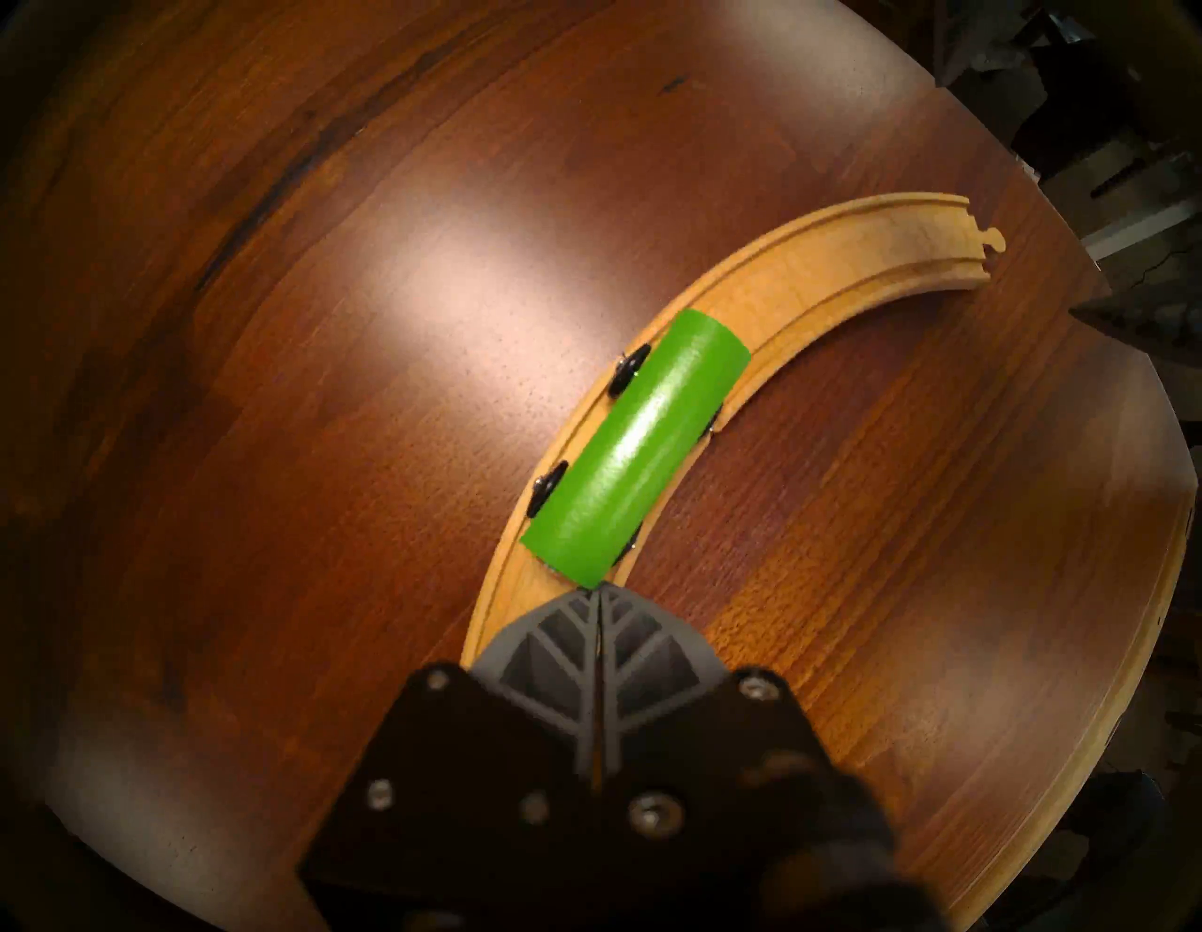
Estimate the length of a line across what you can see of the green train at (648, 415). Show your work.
Physical size ≈ 7.7 cm
Opposite edges: (550, 566), (712, 318)
Apparent size = sqrt((712 - 550)^2 + (566 - 318)^2) = 296 px
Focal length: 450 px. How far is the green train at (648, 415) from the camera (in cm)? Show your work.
Distance from the camera = focal length * physical size / apparent size = 450 * 7.7 / 296 = 11.7 cm
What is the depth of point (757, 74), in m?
0.17
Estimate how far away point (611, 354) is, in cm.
15.4
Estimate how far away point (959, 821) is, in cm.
15.8
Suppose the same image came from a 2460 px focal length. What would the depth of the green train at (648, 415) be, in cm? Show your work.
Distance from the camera = focal length * physical size / apparent size = 2460 * 7.7 / 296 = 64.0 cm
